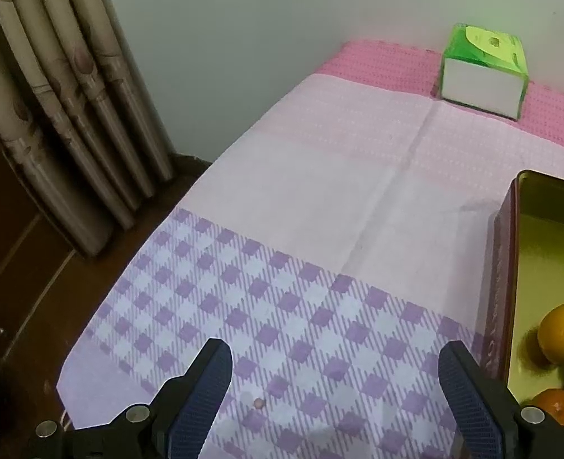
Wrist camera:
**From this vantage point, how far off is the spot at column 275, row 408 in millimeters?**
The depth is 180 mm.

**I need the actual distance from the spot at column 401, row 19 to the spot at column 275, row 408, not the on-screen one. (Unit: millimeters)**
Around 486 mm, point to point.

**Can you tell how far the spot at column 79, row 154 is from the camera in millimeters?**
771 mm.

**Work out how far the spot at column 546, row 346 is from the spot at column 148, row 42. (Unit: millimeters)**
Looks like 928 mm.

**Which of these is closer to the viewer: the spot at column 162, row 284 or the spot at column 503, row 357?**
The closer one is the spot at column 503, row 357.

